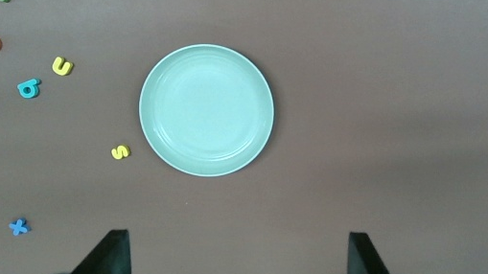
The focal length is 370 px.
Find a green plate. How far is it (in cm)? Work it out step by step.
Location: (206, 110)
Opposite edges: (139, 110), (274, 110)
Size in the image = 274 − 139 = 135 px
True size ≈ 19.9 cm
Depth = focal length × true size ÷ size in the image = 370 × 19.9 ÷ 135 = 54.5 cm
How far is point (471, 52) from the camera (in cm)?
55.2
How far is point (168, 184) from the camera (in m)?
0.593
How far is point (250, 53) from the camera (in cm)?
55.5
